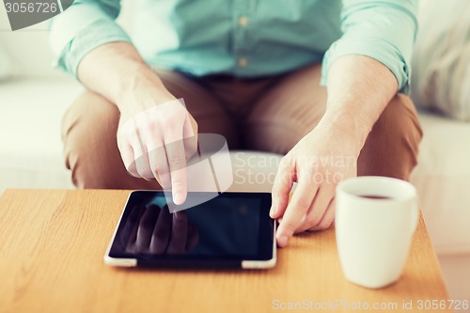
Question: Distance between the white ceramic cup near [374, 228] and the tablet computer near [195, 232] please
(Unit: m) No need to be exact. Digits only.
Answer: 0.25

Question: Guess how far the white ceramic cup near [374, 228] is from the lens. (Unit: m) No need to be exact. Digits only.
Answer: 0.89

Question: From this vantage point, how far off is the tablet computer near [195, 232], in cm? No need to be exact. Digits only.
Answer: 104

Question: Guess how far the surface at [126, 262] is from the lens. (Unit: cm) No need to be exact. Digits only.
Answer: 98

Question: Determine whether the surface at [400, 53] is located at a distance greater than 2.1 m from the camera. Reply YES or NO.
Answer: NO

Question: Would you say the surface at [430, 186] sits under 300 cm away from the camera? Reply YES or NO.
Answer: YES

